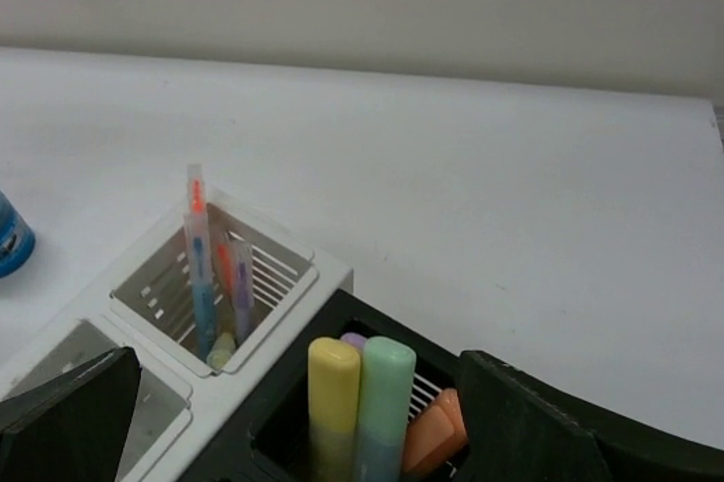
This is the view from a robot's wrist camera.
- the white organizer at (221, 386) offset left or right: Left 3.3 centimetres.
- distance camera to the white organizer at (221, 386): 24.1 centimetres.
